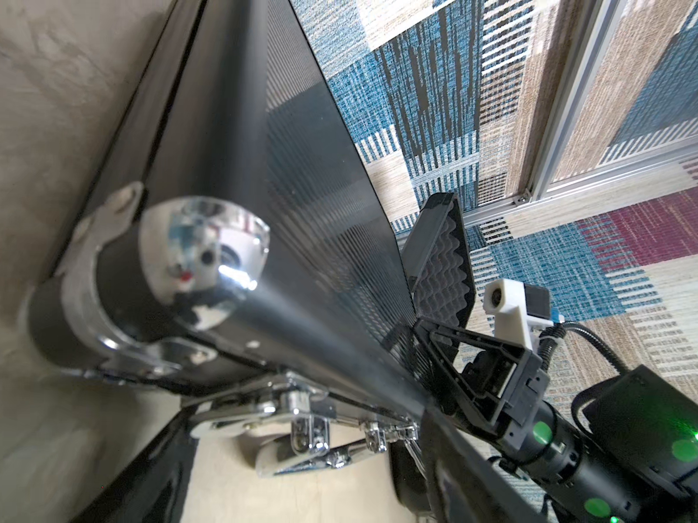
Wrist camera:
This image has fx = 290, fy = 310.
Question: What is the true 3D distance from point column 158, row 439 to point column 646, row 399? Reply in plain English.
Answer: Straight-line distance, point column 158, row 439 to point column 646, row 399: 333 mm.

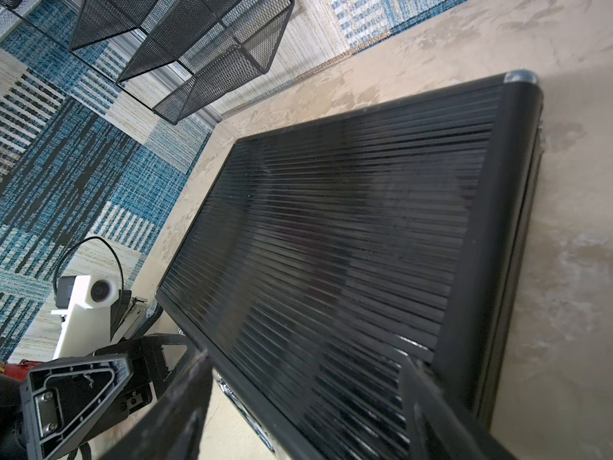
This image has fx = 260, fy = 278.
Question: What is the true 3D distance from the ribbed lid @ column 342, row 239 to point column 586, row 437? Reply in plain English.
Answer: Straight-line distance, the ribbed lid @ column 342, row 239 to point column 586, row 437: 135 mm.

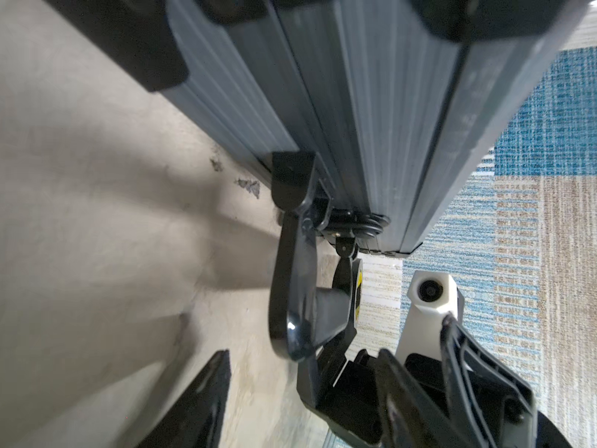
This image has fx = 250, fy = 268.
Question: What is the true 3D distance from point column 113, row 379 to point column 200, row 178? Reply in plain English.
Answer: Straight-line distance, point column 113, row 379 to point column 200, row 178: 65 mm.

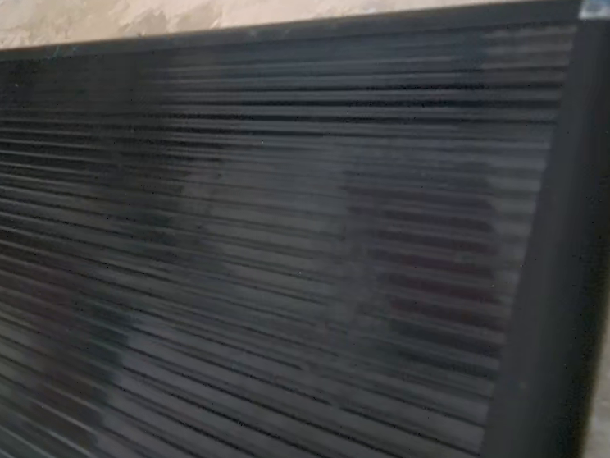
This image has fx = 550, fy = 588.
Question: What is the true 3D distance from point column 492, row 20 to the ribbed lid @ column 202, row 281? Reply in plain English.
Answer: Straight-line distance, point column 492, row 20 to the ribbed lid @ column 202, row 281: 103 mm.

